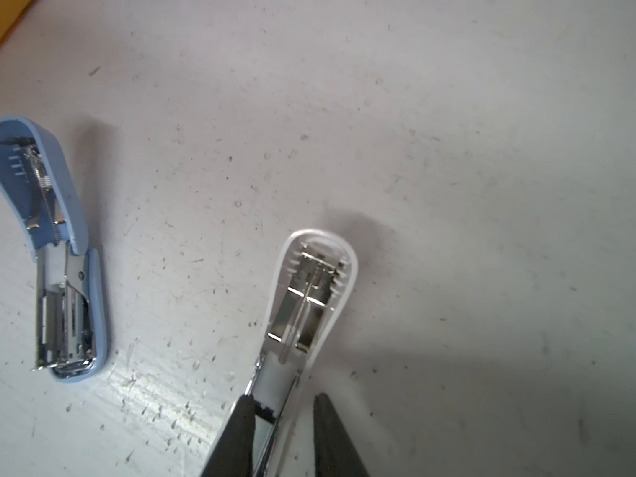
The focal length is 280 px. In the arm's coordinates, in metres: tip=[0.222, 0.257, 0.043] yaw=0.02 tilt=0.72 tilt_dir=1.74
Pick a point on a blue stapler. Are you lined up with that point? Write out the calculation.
Blue stapler: at (21, 150)
Spot straight below the gripper: (287, 393)
Gap right in the image ≈ -0.119 m
Gap up in the image ≈ 0.098 m
Image right, in the arm's axes = (cos(yaw), sin(yaw)) = (cos(0.02), sin(0.02)) = (1.000, 0.020)
Image up, in the arm's axes = (-sin(yaw), cos(yaw)) = (-0.020, 1.000)
Move = gap right · image right + gap up · image up = -0.119 · (1.000, 0.020) + 0.098 · (-0.020, 1.000) = (-0.121, 0.096) m
Goal = tip + move = (0.222, 0.257) + (-0.121, 0.096) = (0.101, 0.353) m
Distance to move = √((-0.121)² + 0.096²) = 0.154 m
Lined up (within 0.02 m)? 0.154 ≥ 0.02, so no
